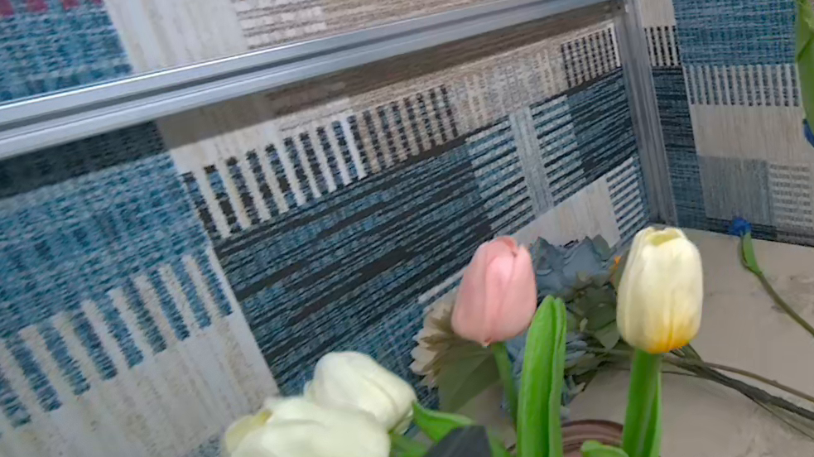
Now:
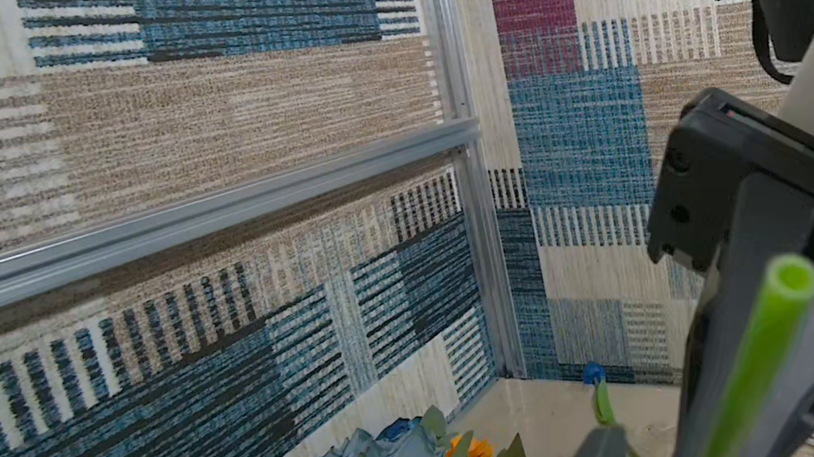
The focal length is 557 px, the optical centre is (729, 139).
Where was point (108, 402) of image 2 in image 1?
[358, 183]
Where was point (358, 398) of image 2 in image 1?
[539, 218]
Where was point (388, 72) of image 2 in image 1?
out of view
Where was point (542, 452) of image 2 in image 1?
hidden
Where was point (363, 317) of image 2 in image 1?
[540, 149]
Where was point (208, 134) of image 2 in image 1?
out of view
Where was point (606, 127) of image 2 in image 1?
out of view
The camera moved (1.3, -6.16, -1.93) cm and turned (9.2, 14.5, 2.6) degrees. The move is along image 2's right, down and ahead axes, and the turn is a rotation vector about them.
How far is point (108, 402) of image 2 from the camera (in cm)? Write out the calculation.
In image 1: (358, 183)
Lens distortion: small, but non-square pixels can throw off triangulation
Depth ≈ 45.9 cm
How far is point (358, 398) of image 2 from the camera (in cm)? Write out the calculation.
In image 1: (539, 218)
Lens distortion: small, but non-square pixels can throw off triangulation
Depth ≈ 68.3 cm
